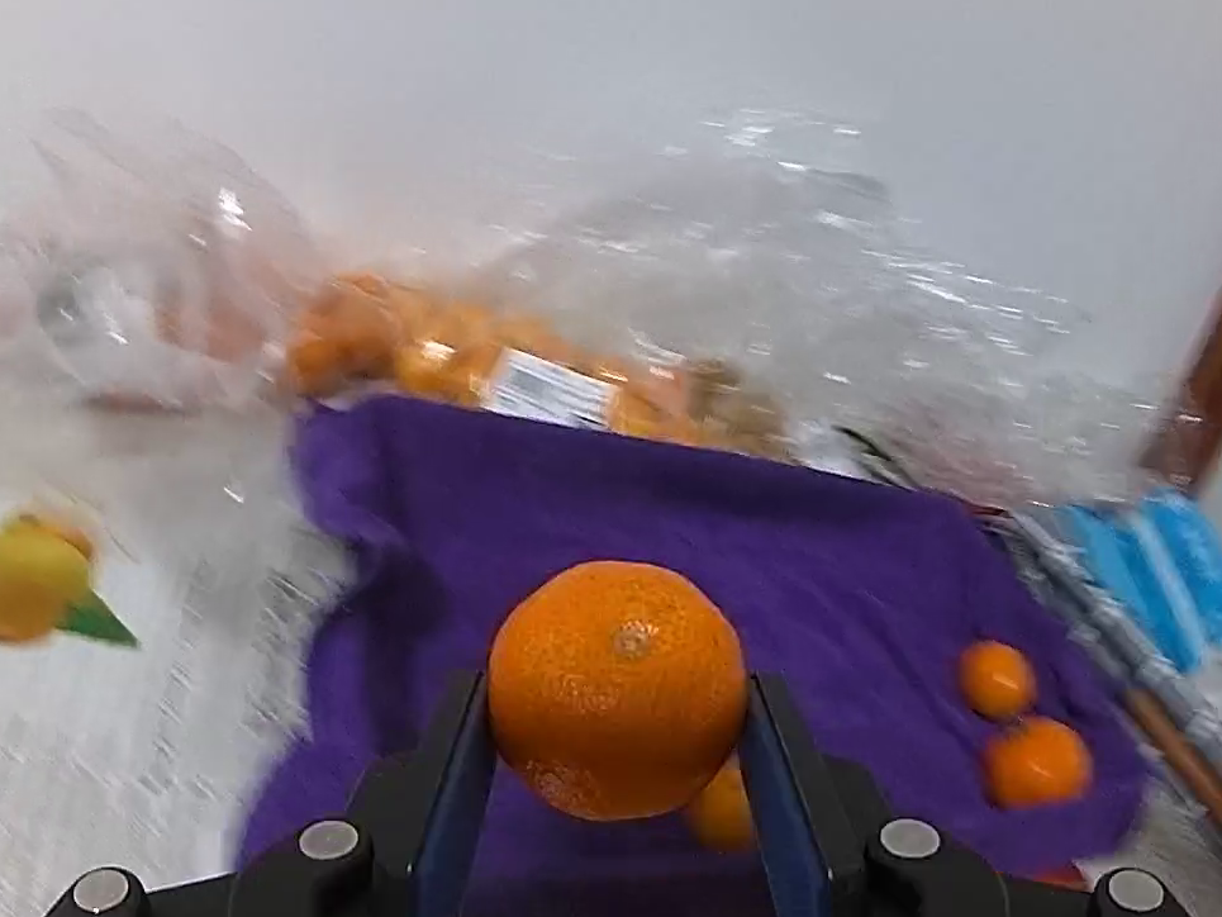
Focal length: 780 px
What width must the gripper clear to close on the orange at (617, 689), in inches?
1.5 in
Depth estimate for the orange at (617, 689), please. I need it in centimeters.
10.5 cm
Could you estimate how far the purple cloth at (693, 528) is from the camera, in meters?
0.367 m
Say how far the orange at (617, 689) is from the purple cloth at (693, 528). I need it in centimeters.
26.5 cm
